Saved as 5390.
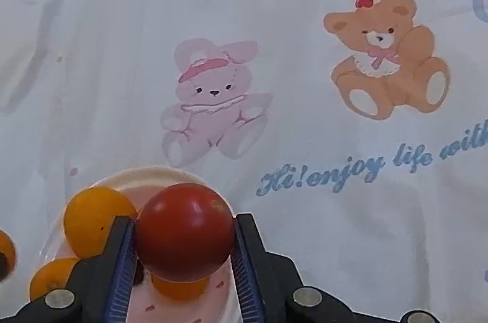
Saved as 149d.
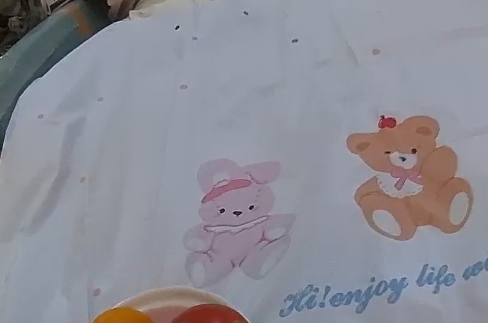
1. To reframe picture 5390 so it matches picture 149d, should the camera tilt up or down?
up
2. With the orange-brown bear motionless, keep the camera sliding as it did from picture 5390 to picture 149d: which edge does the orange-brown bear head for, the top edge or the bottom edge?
the bottom edge
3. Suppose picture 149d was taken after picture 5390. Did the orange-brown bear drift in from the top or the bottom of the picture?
the top
